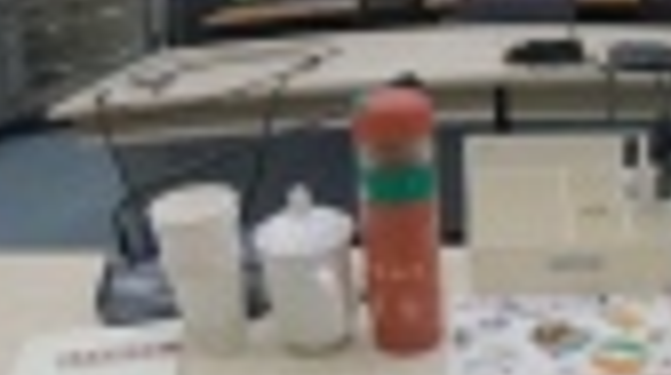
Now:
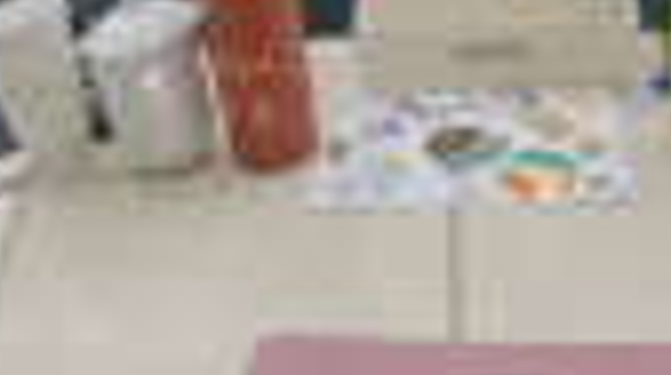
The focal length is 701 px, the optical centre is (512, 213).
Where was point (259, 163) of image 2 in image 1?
[399, 347]
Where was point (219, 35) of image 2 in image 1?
[379, 246]
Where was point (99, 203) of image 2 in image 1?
[260, 370]
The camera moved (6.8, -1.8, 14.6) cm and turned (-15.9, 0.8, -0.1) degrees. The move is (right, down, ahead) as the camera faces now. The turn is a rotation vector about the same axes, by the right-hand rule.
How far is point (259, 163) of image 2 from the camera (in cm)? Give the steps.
Same point in image 1: (399, 347)
Lens distortion: too large to triangulate
Estimated depth ≈ 45.9 cm
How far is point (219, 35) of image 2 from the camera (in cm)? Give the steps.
Same point in image 1: (379, 246)
Lens distortion: too large to triangulate
Estimated depth ≈ 40.4 cm
